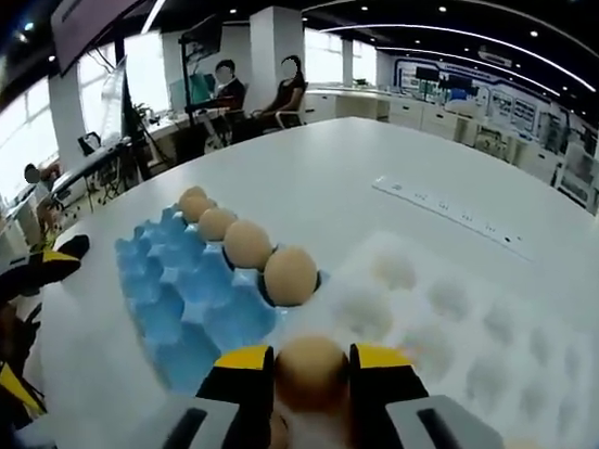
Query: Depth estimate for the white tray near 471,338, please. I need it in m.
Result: 0.112 m
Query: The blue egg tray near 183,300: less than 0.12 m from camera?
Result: No
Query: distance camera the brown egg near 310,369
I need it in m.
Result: 0.090 m
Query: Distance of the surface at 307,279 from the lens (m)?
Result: 0.163 m
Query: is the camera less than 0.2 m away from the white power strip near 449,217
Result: No
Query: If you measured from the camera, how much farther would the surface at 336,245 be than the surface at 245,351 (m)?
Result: 0.164 m
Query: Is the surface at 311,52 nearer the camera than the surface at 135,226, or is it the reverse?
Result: The surface at 135,226
